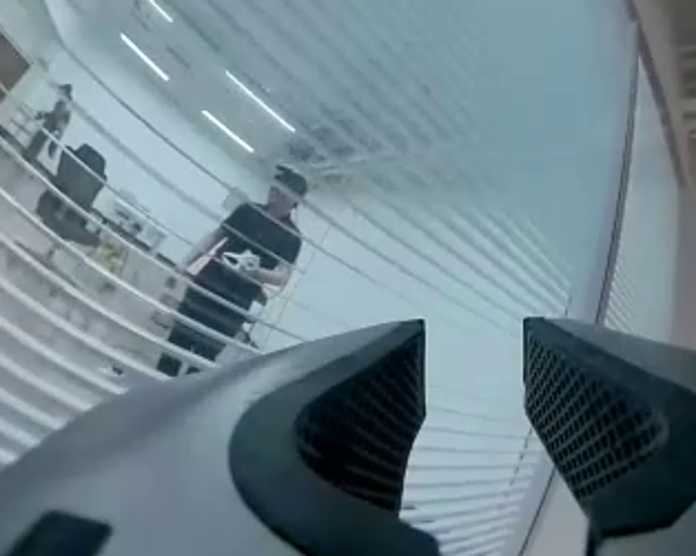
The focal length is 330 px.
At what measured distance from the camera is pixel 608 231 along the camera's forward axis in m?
0.53

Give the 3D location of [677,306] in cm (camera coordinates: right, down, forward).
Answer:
(163.1, 29.8, 124.6)

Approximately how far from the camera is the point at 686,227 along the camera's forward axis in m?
1.27

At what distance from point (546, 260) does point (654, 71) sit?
1.21 m

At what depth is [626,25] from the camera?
562 mm

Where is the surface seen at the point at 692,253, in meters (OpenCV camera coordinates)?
(1.807, 0.023, 1.216)

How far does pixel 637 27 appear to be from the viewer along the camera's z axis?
1.948 ft

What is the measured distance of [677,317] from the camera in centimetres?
123.8

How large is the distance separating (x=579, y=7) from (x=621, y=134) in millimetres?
330

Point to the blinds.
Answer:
(165, 38)

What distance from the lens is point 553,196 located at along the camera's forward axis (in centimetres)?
42.5

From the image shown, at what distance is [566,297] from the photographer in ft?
1.60

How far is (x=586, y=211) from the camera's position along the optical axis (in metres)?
0.48

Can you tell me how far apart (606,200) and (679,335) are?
138.1cm
